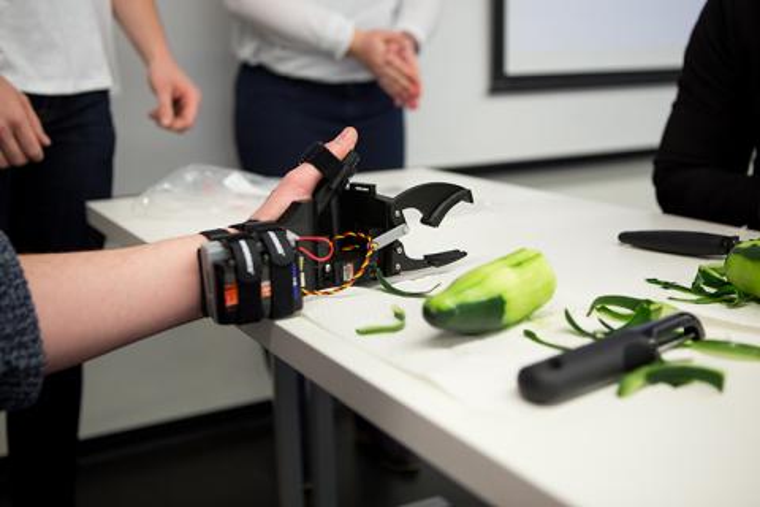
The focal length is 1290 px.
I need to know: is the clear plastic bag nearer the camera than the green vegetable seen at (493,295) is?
no

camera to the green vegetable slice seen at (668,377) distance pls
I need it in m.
1.076 m

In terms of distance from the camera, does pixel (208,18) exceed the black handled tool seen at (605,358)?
yes

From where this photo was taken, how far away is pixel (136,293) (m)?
1.252 m

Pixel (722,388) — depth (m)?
1.070 m

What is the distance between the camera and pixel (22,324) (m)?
1.116 m

